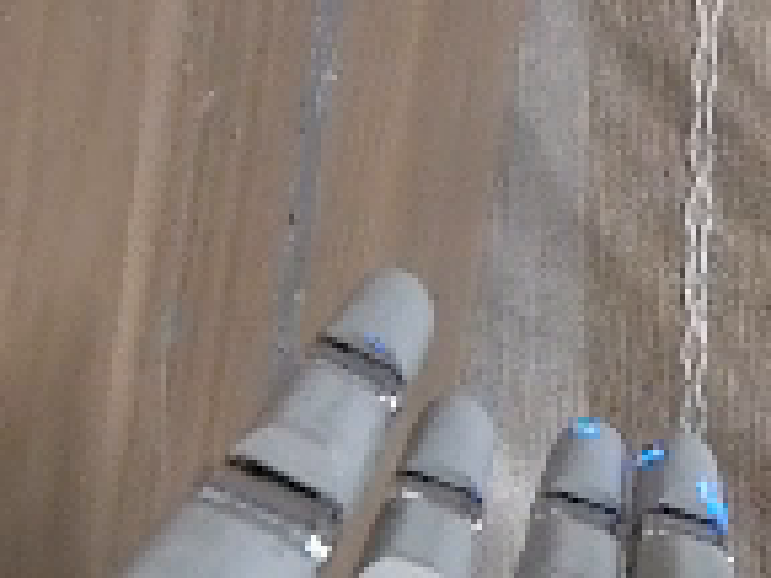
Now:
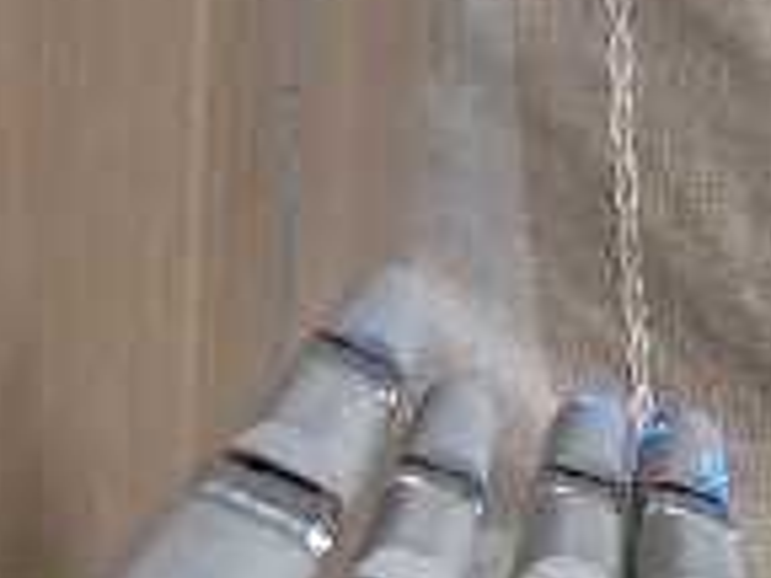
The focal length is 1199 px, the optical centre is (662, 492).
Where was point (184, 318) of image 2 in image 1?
[95, 486]
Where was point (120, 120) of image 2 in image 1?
out of view
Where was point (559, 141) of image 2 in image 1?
[627, 296]
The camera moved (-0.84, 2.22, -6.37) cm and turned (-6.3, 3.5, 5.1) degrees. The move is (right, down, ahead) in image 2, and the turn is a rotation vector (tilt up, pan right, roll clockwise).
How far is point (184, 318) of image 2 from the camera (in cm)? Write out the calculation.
Same point in image 1: (95, 486)
Lens distortion: small, but non-square pixels can throw off triangulation
Depth ≈ 27.8 cm
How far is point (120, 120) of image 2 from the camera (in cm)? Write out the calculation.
Same point in image 1: out of view, so can't triangulate
Depth ≈ 22.8 cm
